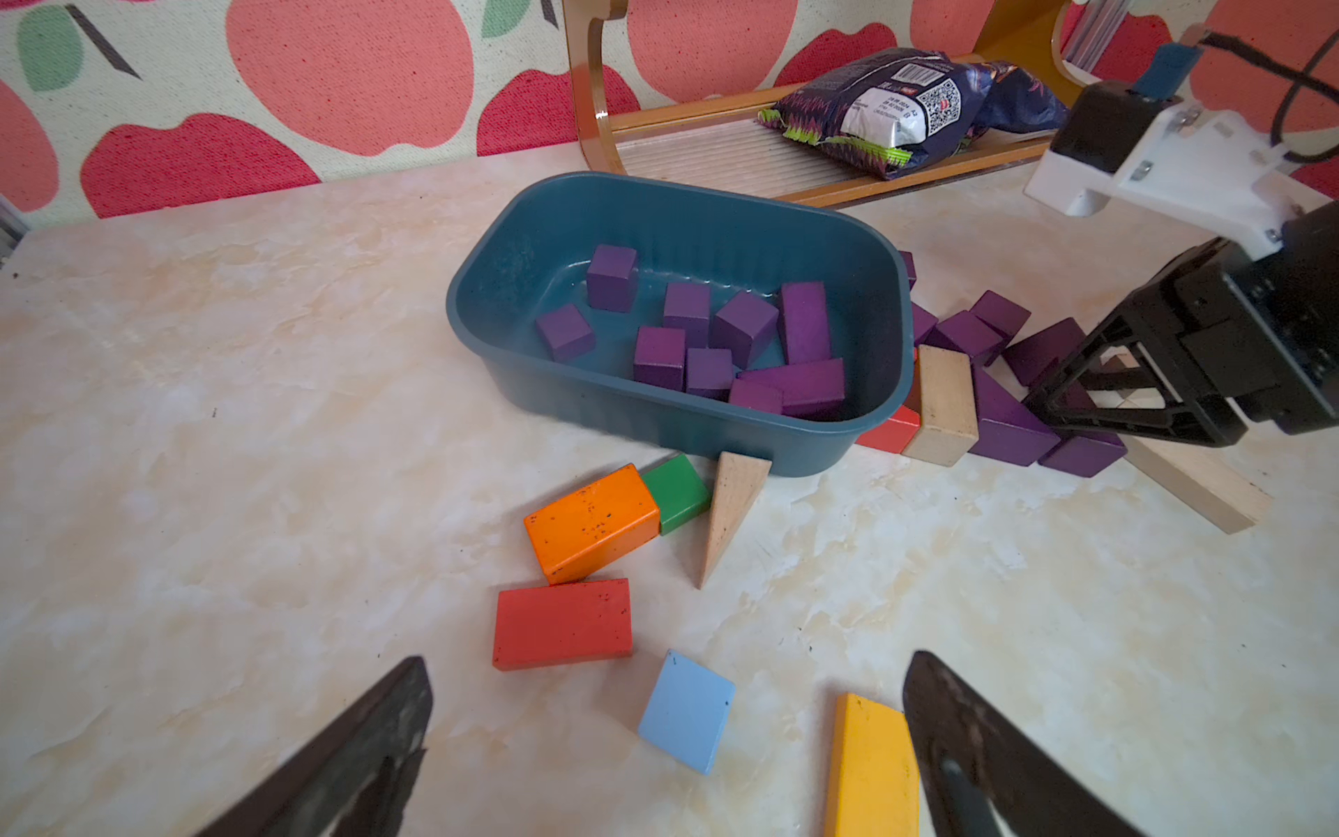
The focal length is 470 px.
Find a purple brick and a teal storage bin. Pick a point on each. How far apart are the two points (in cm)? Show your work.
Purple brick: pixel (565, 329), depth ≈ 30.5 cm
Teal storage bin: pixel (736, 242), depth ≈ 32.0 cm
Difference in the image plane ≈ 12.8 cm
Depth difference = 32.0 − 30.5 = 1.5 cm
Straight-line distance = √(difference in the image plane² + depth difference²) = √(12.8² + 1.5²) = 12.9 cm
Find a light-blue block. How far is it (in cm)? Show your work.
Pixel: (685, 713)
Edges: (650, 697), (724, 726)
Apparent size = √((724 − 650)² + (726 − 697)²) = 79 px
True size ≈ 2.9 cm
Distance from the camera = focal length × true size ÷ apparent size = 470 × 2.9 ÷ 79 = 17.3 cm
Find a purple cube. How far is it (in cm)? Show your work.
Pixel: (746, 321)
Edges: (728, 348), (765, 301)
Apparent size = √((765 − 728)² + (348 − 301)²) = 60 px
True size ≈ 3.6 cm
Distance from the camera = focal length × true size ÷ apparent size = 470 × 3.6 ÷ 60 = 28.2 cm
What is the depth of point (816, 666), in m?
0.212
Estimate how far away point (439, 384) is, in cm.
29.9
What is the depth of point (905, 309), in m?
0.244
